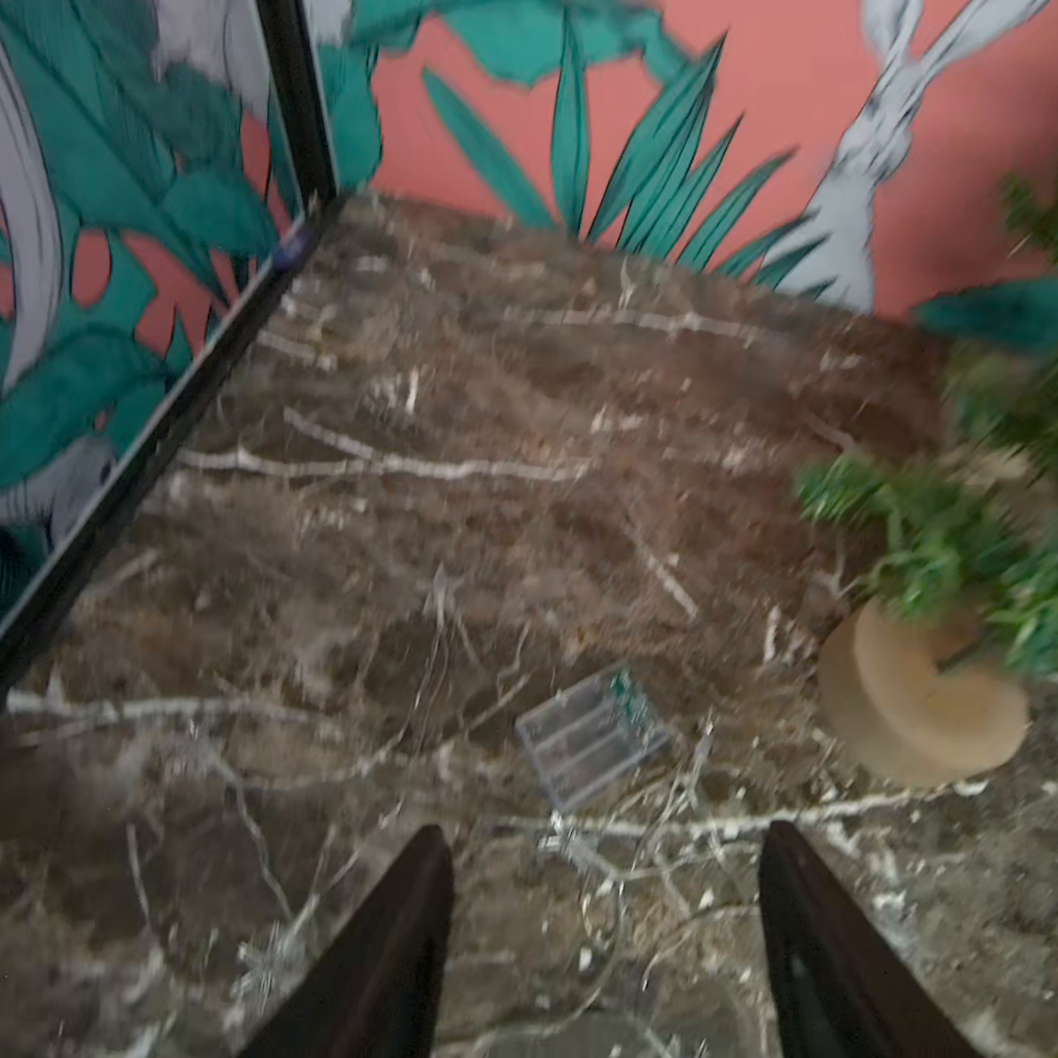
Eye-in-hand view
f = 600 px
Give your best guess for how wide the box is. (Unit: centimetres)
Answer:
7.9 centimetres.
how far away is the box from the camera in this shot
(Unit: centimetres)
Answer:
35.1 centimetres.
